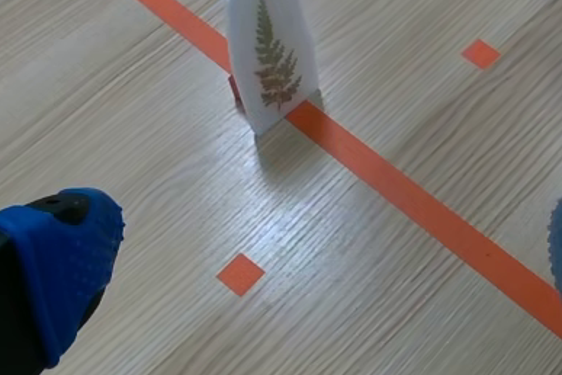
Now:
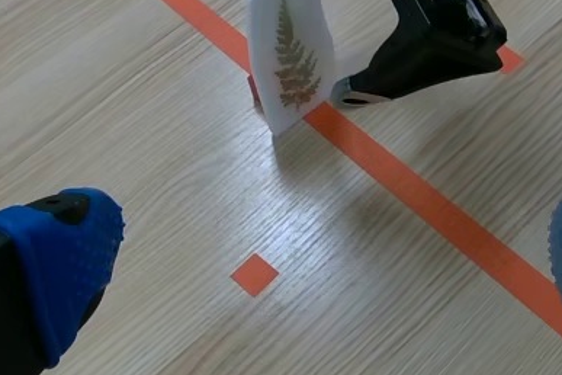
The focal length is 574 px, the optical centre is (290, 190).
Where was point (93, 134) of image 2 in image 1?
[75, 138]
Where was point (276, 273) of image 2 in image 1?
[262, 272]
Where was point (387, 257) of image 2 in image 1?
[371, 253]
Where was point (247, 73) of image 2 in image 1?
[228, 73]
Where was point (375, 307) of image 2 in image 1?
[361, 303]
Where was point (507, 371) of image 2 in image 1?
[492, 361]
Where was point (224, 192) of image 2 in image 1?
[208, 193]
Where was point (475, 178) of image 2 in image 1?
[456, 172]
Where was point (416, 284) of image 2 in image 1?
[400, 278]
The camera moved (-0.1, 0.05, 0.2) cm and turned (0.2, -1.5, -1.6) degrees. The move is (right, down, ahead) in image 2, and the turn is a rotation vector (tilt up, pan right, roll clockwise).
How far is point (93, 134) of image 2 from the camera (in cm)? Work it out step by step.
Same point in image 1: (75, 138)
Lens distortion: small
Corrected for the turn = (75, 138) rotated by (-0.2, 1.5, 1.6) degrees = (94, 135)
Shift in x = 94 - 93 = 1 px, too small to triangulate
Depth ≈ 38.8 cm
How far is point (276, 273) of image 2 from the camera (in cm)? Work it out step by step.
Same point in image 1: (262, 272)
Lens distortion: small
Corrected for the turn = (262, 272) rotated by (-0.2, 1.5, 1.6) degrees = (275, 273)
Shift in x = 275 - 276 = -1 px, too small to triangulate
Depth ≈ 32.1 cm
